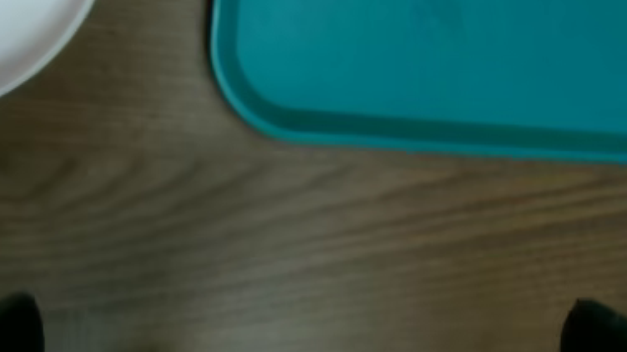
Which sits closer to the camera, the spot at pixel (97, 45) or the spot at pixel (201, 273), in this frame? the spot at pixel (97, 45)
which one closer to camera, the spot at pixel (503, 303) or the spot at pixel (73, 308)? the spot at pixel (73, 308)
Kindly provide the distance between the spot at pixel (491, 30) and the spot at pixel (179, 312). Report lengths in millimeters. 230 mm
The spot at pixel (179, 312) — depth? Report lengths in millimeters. 289 mm
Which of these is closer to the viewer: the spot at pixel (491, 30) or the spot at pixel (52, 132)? the spot at pixel (52, 132)
